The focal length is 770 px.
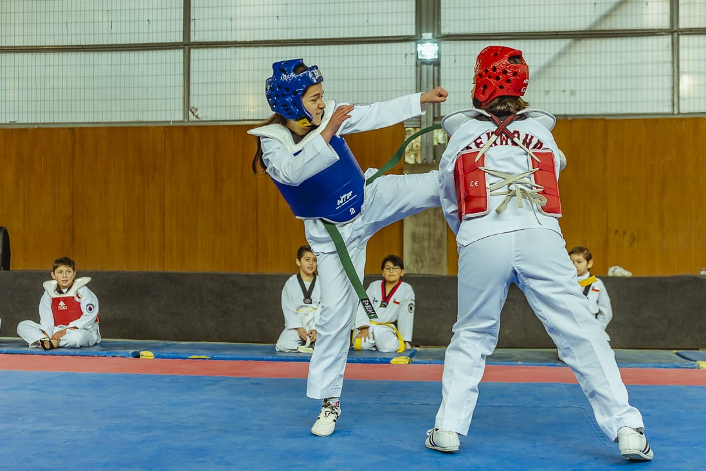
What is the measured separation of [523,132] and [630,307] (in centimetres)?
521

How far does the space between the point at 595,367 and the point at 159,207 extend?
7.50 metres

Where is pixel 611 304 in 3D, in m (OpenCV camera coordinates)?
(2.66, 0.71, 7.84)

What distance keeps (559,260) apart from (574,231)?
603 cm

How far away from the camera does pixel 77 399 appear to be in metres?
4.65

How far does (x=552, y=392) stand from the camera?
4926 millimetres

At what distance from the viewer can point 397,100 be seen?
3759 millimetres

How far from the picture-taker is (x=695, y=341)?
783cm

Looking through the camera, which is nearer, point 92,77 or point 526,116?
point 526,116

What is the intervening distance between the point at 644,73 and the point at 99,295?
6.93 m

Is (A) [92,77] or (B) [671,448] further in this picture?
(A) [92,77]

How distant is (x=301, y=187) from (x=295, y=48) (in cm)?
645

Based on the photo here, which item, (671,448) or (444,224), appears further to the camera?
(444,224)

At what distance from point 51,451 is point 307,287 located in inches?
178

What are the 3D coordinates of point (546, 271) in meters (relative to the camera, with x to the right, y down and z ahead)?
(0.81, 0.15, 3.19)

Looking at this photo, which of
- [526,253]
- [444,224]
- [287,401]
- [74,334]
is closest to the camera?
[526,253]

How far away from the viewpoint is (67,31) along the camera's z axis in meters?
10.2

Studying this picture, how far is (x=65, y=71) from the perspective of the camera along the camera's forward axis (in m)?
10.2

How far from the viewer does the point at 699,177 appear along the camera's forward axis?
875cm

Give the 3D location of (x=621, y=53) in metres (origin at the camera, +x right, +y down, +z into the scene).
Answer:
(3.24, -2.20, 9.14)

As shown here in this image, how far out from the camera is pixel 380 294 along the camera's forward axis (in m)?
7.67

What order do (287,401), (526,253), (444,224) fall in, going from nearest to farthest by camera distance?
(526,253), (287,401), (444,224)

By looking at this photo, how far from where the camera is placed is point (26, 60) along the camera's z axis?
33.7ft
